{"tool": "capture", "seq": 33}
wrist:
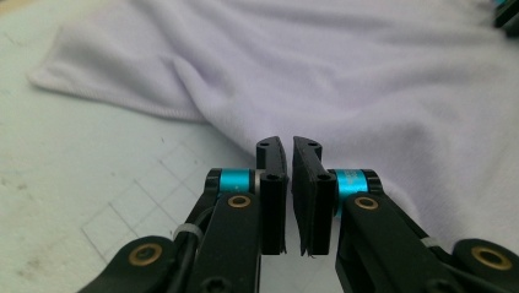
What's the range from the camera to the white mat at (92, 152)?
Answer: Roughly 185 mm.
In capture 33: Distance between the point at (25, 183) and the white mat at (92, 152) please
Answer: Roughly 43 mm.
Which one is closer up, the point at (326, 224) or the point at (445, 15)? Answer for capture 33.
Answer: The point at (326, 224).
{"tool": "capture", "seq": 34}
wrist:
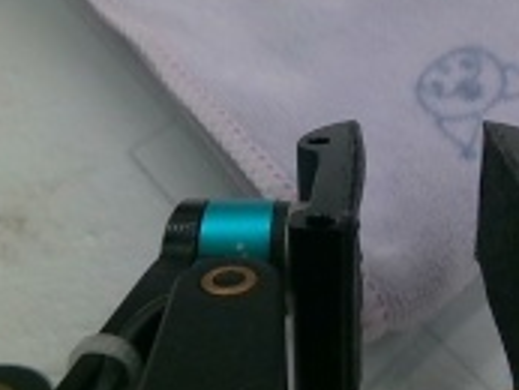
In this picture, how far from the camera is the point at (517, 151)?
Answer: Roughly 87 mm.
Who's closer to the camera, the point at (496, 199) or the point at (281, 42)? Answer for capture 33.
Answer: The point at (496, 199).
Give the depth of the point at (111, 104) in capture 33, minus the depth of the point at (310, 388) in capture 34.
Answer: 127 mm.
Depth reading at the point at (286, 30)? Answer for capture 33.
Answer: Roughly 241 mm.
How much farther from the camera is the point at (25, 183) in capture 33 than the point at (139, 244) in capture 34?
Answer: 35 mm.
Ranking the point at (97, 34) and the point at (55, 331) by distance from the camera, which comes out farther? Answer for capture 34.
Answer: The point at (97, 34).
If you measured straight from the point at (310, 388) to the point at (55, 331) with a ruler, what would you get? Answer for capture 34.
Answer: Roughly 66 mm.
